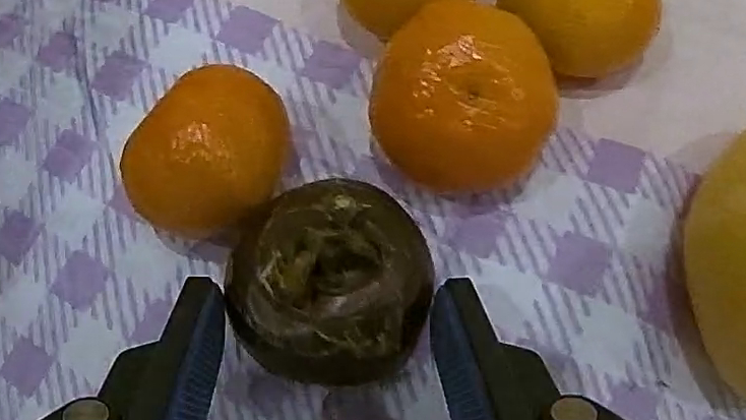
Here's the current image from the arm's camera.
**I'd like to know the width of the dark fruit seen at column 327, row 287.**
approx. 0.039 m

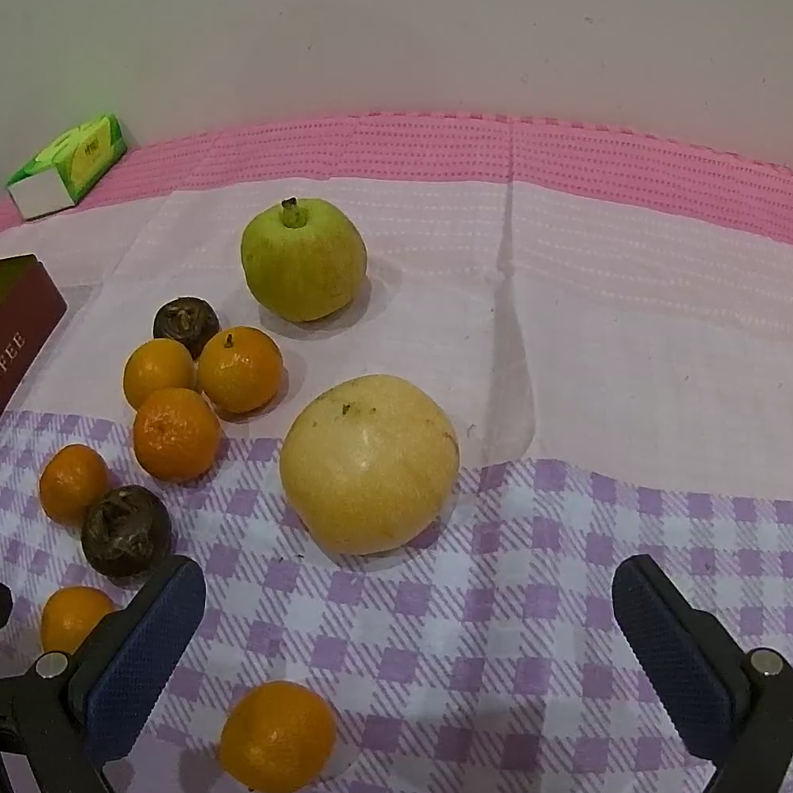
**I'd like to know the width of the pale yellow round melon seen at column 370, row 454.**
approx. 0.062 m

